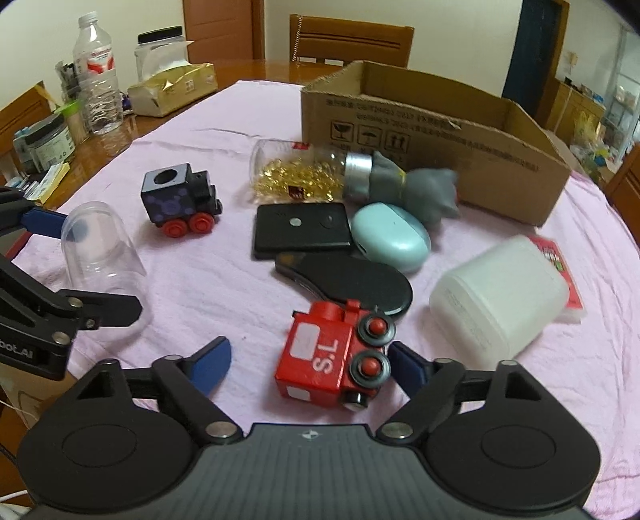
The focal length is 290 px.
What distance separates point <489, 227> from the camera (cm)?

23.0 cm

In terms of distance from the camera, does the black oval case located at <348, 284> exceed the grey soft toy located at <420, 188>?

no

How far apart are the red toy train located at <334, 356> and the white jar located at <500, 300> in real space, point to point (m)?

0.093 m

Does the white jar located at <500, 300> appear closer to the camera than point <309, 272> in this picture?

yes

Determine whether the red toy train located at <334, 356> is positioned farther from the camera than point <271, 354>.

no

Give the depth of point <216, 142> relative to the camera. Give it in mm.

307 mm

